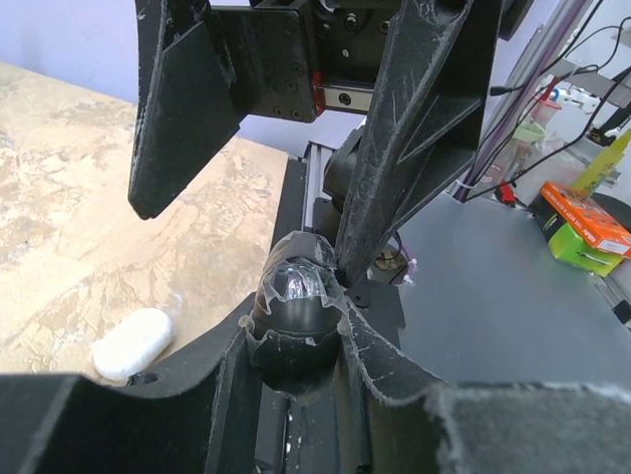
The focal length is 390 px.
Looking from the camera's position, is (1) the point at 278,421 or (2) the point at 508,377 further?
(2) the point at 508,377

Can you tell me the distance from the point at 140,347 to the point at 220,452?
26.0 cm

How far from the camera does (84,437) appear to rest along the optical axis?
1.41 inches

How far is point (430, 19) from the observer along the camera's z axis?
101mm

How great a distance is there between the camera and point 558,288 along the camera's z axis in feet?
1.987

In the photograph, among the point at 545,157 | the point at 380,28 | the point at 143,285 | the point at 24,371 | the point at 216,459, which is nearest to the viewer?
the point at 216,459

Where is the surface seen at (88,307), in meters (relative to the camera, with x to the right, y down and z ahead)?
(-0.195, 0.061, 0.336)

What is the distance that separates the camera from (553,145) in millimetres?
774

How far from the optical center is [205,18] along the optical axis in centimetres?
15.7

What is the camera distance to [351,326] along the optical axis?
10.7cm

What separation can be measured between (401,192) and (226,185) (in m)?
0.449

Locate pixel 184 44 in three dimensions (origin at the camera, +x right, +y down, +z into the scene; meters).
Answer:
(-0.050, -0.073, 0.149)

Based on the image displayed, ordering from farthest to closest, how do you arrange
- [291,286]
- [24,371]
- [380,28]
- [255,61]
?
[24,371] → [255,61] → [380,28] → [291,286]

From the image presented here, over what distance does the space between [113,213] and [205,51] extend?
330 mm

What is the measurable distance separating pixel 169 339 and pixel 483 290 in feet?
1.353

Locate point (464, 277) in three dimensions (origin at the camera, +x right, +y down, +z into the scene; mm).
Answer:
(210, 57, 546)

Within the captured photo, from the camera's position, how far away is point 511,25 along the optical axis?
0.432 meters

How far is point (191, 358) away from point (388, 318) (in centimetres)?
36.8

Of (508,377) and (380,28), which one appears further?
(508,377)

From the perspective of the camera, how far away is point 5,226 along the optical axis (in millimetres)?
373

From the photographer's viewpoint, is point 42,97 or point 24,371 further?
point 42,97

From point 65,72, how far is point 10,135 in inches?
9.56

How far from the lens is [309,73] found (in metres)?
0.167
